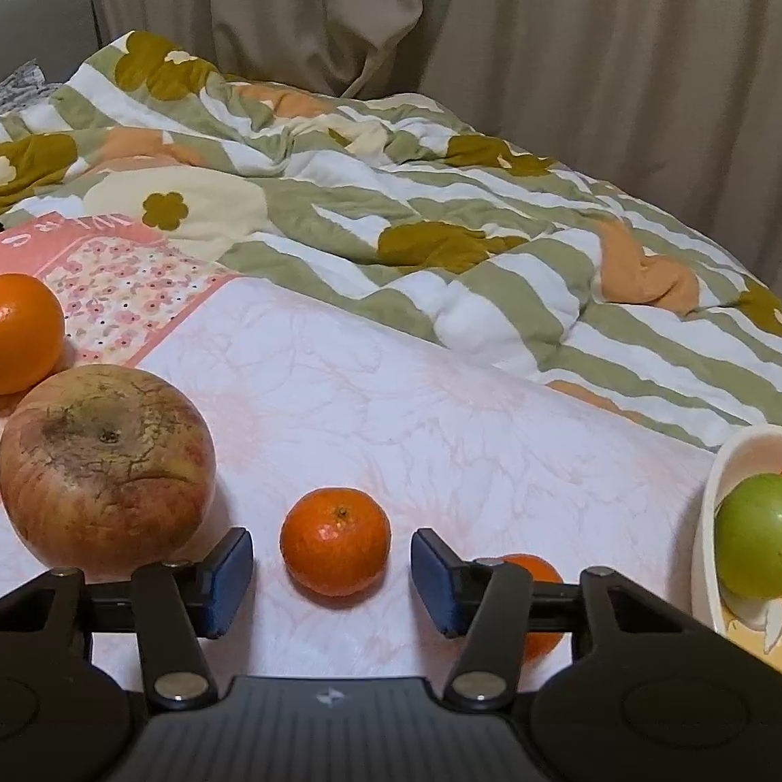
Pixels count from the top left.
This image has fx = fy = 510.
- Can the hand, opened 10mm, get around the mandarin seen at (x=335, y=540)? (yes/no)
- no
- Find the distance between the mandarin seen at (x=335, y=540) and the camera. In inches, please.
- 6in
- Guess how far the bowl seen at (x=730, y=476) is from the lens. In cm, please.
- 18cm
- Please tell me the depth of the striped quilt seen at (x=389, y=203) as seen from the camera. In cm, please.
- 69cm
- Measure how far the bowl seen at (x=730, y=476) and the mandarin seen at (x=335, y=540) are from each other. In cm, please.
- 19cm
